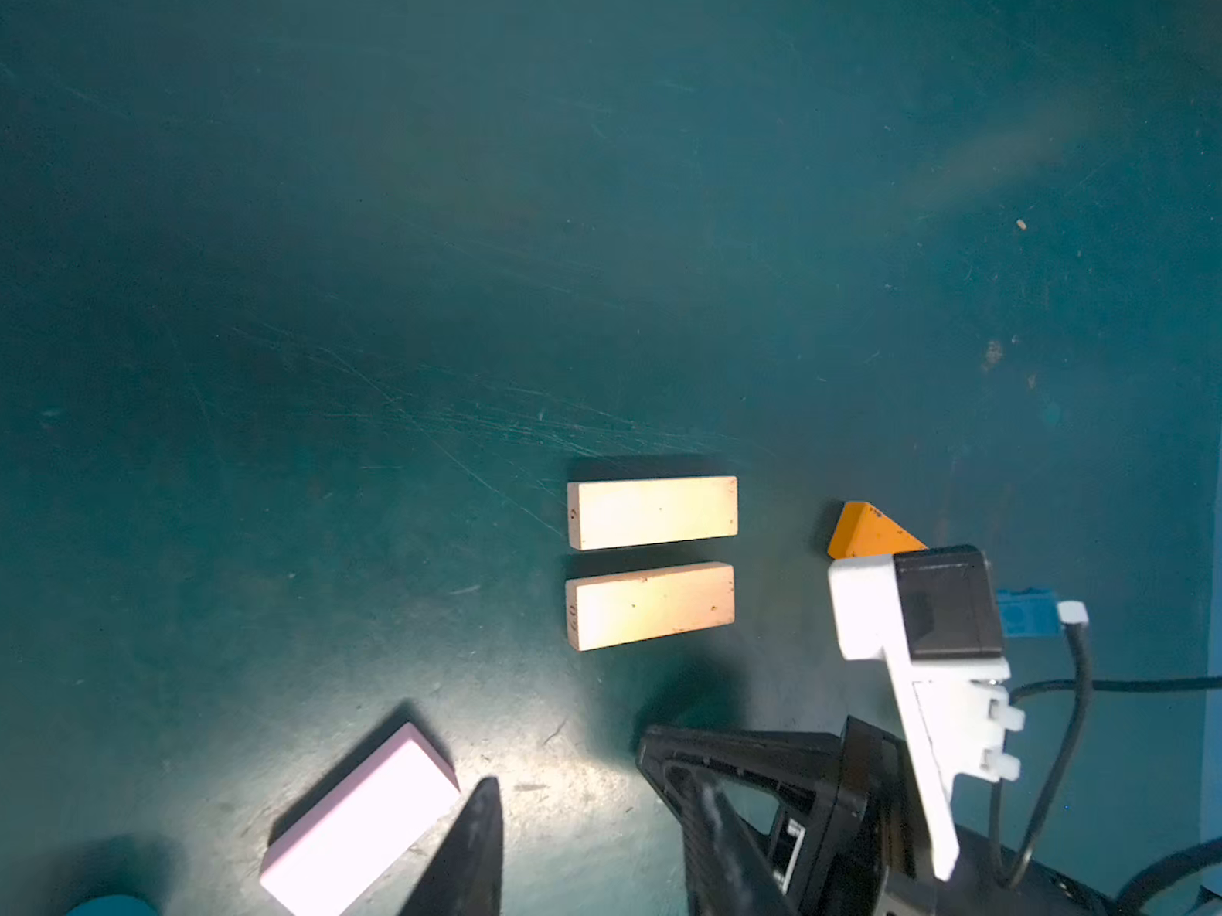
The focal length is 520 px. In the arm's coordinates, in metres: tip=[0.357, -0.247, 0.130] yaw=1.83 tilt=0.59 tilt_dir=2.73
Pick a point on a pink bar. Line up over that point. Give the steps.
Pink bar: pixel (379, 811)
Spot straight below the gripper: (476, 624)
Offset right in the image ~ -0.036 m
Offset up in the image ~ -0.054 m
Image right, in the arm's axes = (cos(yaw), sin(yaw)) = (cos(1.83), sin(1.83)) = (-0.256, 0.967)
Image up, in the arm's axes = (-sin(yaw), cos(yaw)) = (-0.967, -0.256)
Move = offset right * image right + offset up * image up = -0.036 * (-0.256, 0.967) + (-0.054) * (-0.967, -0.256) = (0.061, -0.021) m
Goal = tip + move = (0.357, -0.247) + (0.061, -0.021) = (0.418, -0.268) m
Distance to move = sqrt(0.061**2 + (-0.021)**2) = 0.065 m
Lined up before moving (within 0.02 m)? 0.065 >= 0.02, so no
